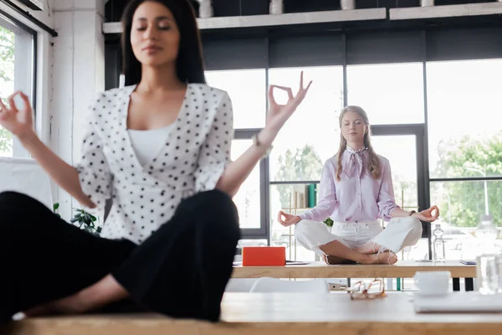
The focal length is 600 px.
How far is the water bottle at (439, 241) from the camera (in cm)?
421.5
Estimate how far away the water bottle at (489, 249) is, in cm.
197.9
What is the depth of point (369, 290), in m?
1.85
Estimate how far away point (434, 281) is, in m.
1.70
